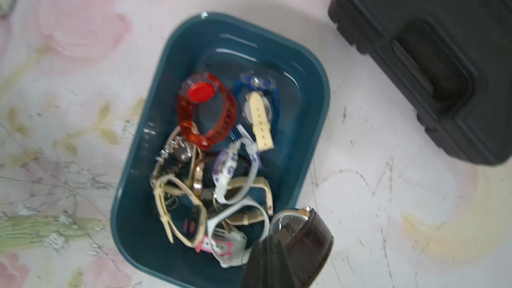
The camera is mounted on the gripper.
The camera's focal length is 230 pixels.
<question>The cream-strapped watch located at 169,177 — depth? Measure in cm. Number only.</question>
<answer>23.7</answer>
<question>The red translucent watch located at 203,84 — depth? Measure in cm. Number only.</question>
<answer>24.6</answer>
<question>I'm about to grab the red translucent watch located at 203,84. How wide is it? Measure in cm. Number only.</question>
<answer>6.9</answer>
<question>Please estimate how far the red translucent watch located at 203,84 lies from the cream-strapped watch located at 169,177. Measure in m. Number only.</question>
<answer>0.098</answer>
